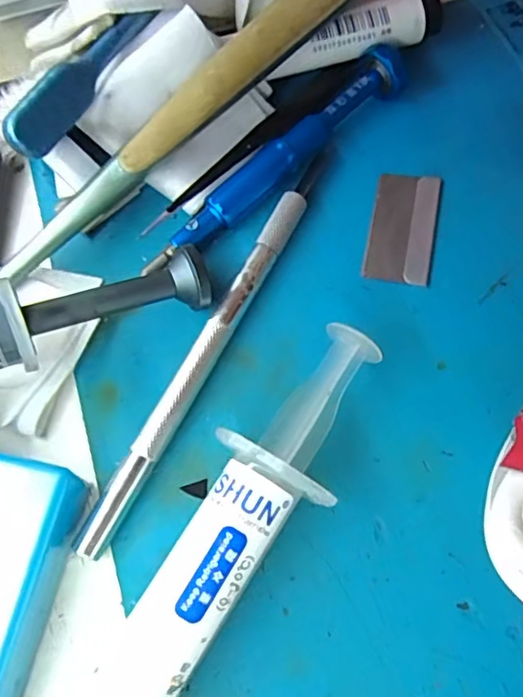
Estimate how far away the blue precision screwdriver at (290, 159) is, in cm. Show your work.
Edges: (142, 269), (400, 53)
Real span parallel to the image plane ≈ 10.0 cm
Span in pixels = √((400 - 142)² + (269 - 53)²) = 336 px
Focal length ≈ 590 px
Depth = focal length × real span / span in pixels = 590 × 10.0 / 336 = 17.6 cm
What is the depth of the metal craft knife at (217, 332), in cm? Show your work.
Edges: (322, 158), (82, 556)
Real span parallel to the image plane ≈ 12.7 cm
Span in pixels = √((322 - 82)² + (556 - 158)²) = 465 px
Depth = focal length × real span / span in pixels = 590 × 12.7 / 465 = 16.1 cm
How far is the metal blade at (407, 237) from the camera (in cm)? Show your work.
Edges: (410, 176), (394, 283)
Real span parallel to the image plane ≈ 3.2 cm
Span in pixels = √((410 - 394)² + (283 - 176)²) = 108 px
Depth = focal length × real span / span in pixels = 590 × 3.2 / 108 = 17.5 cm
